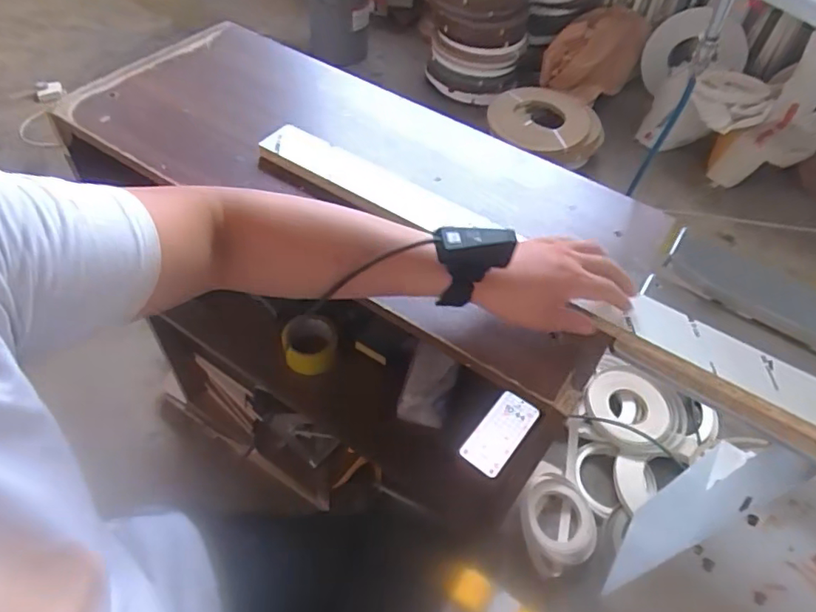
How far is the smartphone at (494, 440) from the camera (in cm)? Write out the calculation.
Opposite edges: (523, 399), (474, 467)
Real size across the line of sight: about 14.3 cm
Apparent size = sqrt((523 - 474)^2 + (467 - 399)^2) = 84 px
Focal length: about 550 px
Depth = focal length * real size / apparent size = 550 * 14.3 / 84 = 93.6 cm
